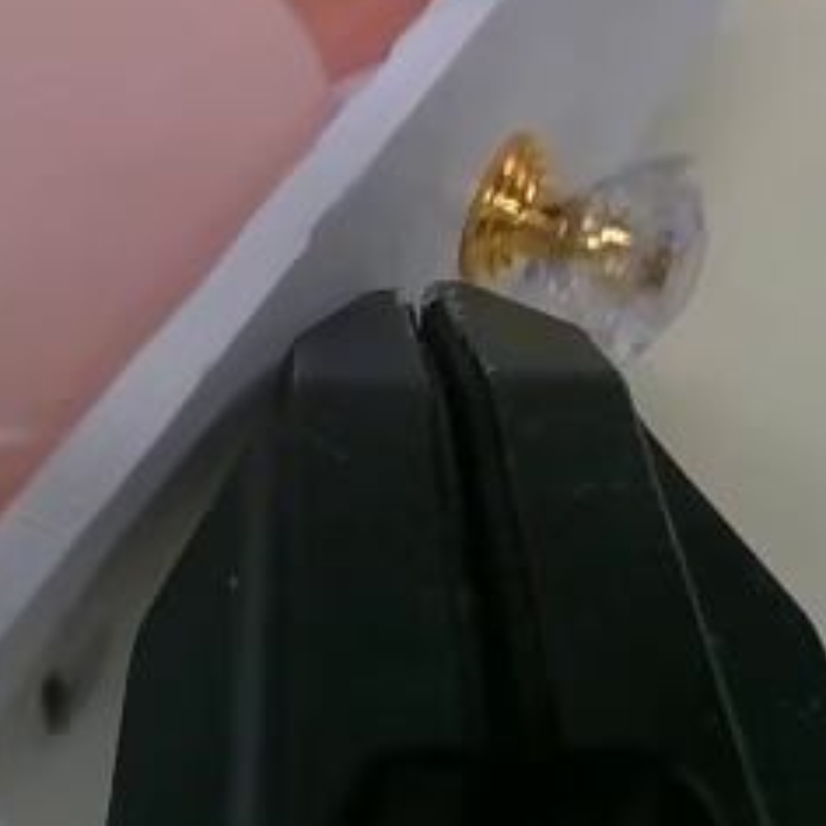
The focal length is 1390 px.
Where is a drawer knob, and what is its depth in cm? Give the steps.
Pixel: (610, 250)
Endpoints: (487, 169), (694, 285)
Apparent size = √((694 − 487)² + (285 − 169)²) = 237 px
True size ≈ 1.9 cm
Distance from the camera = focal length × true size / apparent size = 1390 × 1.9 / 237 = 11.1 cm
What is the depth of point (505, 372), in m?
0.076
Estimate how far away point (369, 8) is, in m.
0.137
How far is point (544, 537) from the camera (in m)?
0.064
